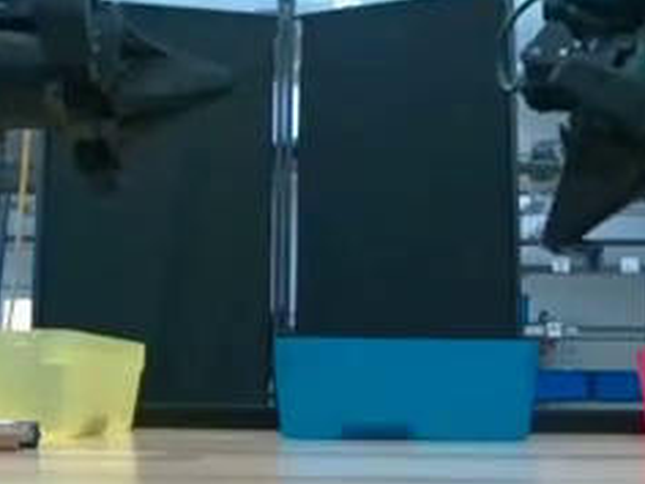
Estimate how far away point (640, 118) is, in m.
0.514
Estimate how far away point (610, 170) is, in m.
0.577
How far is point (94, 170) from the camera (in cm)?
56.4
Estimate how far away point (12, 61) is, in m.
0.488
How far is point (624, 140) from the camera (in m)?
0.564
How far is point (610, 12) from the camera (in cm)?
62.0
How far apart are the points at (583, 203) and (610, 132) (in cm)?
4.9
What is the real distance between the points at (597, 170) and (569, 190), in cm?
2.1
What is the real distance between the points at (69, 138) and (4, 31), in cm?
6.8
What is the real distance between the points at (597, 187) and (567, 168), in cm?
2.4
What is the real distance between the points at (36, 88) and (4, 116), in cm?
2.7
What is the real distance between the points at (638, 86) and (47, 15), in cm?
32.2
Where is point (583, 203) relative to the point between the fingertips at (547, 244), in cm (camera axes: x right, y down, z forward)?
1.9, -2.6, -2.2
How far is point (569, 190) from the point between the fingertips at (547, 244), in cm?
4.1
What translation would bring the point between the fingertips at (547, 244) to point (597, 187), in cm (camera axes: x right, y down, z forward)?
2.7, -3.6, -2.7
